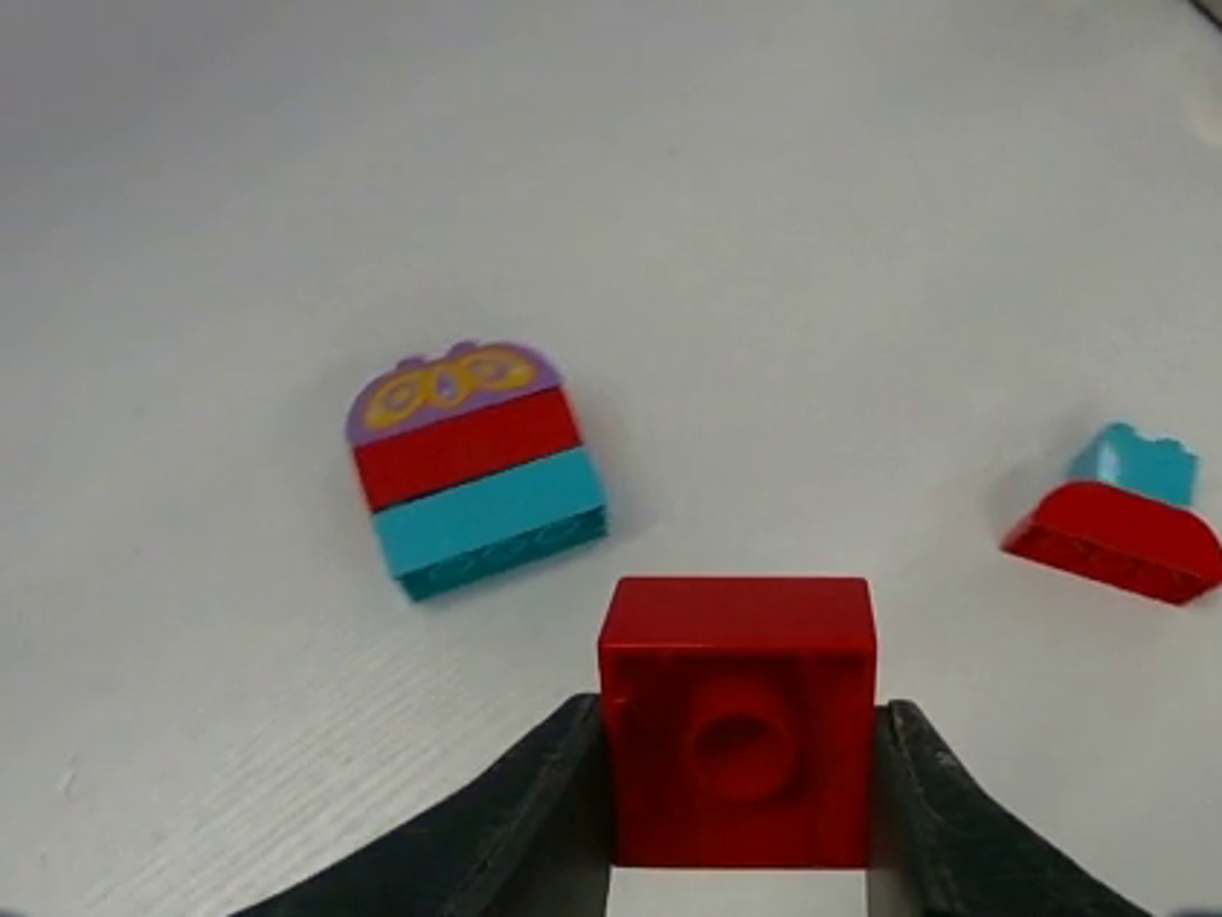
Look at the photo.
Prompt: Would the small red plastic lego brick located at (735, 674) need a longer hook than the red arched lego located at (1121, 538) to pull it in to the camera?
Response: no

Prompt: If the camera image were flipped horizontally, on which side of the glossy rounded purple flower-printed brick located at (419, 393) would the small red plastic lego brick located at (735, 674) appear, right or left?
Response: left

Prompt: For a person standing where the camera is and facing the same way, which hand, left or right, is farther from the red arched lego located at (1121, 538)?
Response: left

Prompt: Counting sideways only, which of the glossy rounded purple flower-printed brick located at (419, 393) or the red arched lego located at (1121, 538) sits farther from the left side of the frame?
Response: the red arched lego

